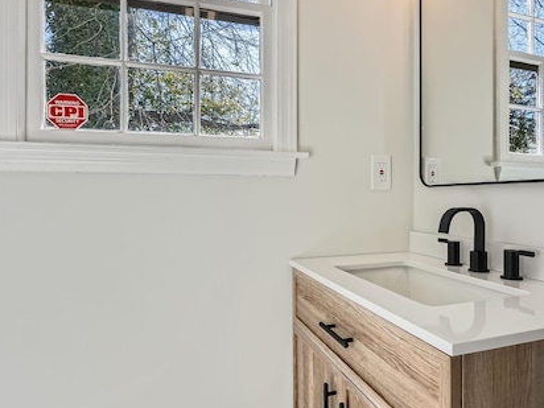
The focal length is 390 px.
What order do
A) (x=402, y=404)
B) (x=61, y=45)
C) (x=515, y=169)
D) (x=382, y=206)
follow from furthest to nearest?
(x=382, y=206), (x=61, y=45), (x=515, y=169), (x=402, y=404)

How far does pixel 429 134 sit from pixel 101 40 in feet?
3.86

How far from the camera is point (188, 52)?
1.36 metres

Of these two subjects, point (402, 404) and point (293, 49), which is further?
point (293, 49)

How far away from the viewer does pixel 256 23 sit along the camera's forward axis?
142 cm

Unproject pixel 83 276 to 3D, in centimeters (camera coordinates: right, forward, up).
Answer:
(-58, 129, -23)

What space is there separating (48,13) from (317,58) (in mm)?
868

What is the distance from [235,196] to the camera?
138 centimetres

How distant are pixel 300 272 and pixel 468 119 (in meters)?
0.77

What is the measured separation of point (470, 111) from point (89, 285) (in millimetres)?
1354

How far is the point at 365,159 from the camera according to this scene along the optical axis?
1486mm

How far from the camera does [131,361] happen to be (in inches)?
52.3

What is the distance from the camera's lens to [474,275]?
108 cm

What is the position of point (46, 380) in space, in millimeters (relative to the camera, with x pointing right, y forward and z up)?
(-679, 1273, -539)

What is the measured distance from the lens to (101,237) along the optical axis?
1.30m

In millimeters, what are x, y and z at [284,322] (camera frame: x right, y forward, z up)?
(51, 1437, -434)

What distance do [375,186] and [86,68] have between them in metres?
1.07

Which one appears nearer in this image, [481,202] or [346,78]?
[481,202]

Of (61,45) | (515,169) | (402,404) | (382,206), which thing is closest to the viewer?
(402,404)

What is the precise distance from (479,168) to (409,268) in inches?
16.3

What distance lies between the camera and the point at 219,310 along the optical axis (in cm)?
139

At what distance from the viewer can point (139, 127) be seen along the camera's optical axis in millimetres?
1337

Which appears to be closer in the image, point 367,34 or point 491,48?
point 491,48
